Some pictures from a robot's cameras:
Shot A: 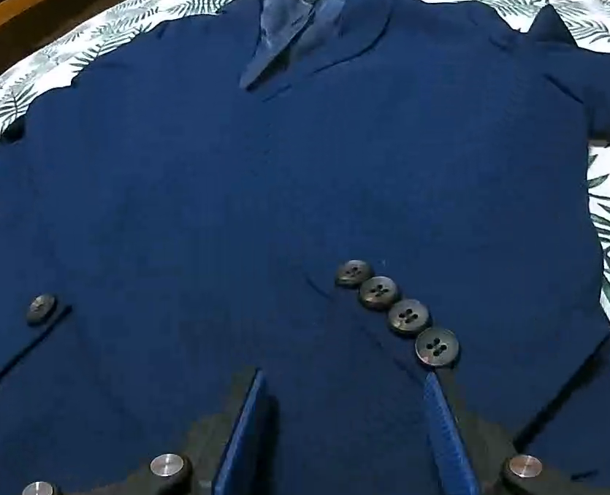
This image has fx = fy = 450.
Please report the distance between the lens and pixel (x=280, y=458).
11 centimeters
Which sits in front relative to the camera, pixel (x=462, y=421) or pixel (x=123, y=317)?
Pixel (x=462, y=421)
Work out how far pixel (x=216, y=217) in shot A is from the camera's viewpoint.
20 centimeters
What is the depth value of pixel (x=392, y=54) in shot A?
31 centimeters
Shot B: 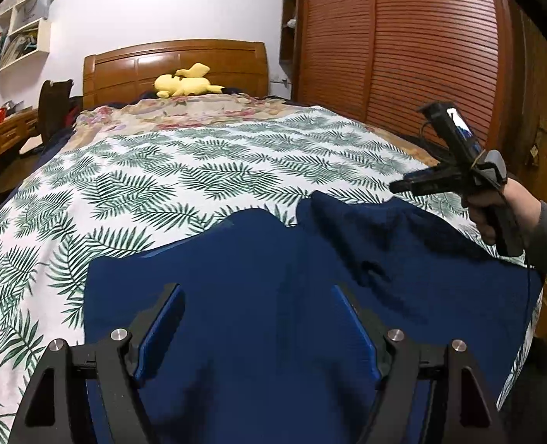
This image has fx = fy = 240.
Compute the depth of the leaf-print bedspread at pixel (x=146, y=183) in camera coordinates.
40 centimeters
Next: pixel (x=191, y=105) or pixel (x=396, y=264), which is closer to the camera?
Pixel (x=396, y=264)
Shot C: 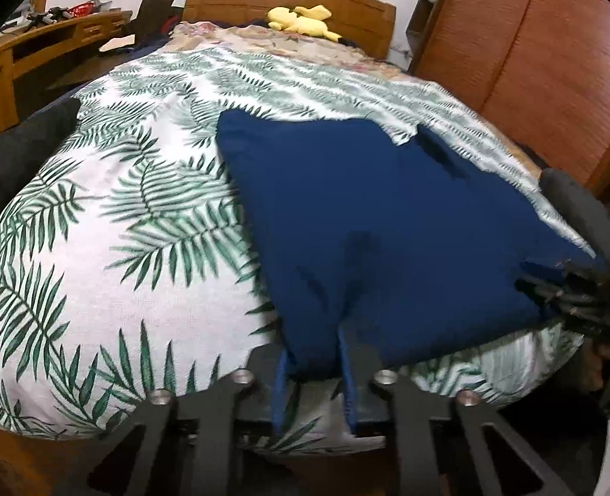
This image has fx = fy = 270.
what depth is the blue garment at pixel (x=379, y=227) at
19 centimeters
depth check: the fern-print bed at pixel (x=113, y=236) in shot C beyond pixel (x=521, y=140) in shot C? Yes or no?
No
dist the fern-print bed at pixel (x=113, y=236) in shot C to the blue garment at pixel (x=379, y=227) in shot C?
18 centimeters
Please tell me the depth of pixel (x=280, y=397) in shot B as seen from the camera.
13 centimeters
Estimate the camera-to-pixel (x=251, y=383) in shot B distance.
14 centimeters
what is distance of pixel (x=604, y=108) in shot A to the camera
22 centimeters
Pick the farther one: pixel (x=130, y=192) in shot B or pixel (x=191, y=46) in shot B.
Pixel (x=191, y=46) in shot B
